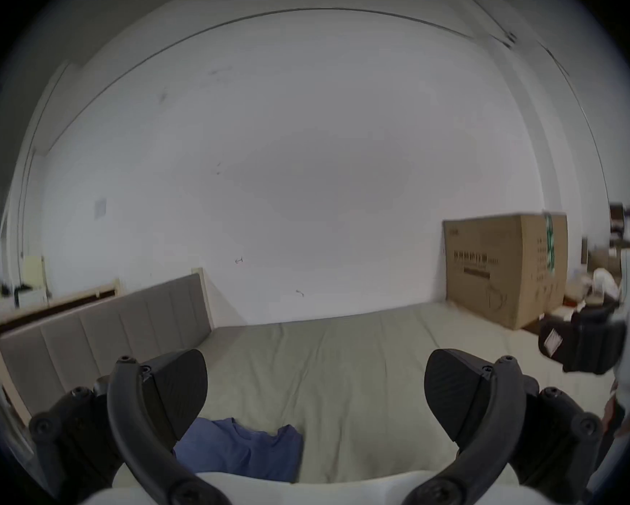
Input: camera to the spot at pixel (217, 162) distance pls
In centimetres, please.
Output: Close to 110.2 centimetres.
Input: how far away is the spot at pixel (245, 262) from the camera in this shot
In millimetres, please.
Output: Looks like 1139 millimetres.
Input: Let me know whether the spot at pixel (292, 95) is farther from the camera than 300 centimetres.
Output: No
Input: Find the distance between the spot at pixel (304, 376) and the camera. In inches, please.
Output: It's roughly 24.0 inches from the lens.
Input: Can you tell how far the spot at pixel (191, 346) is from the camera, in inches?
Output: Somewhere near 33.2 inches.
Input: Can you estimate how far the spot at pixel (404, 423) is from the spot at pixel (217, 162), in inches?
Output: Looks like 57.8 inches.
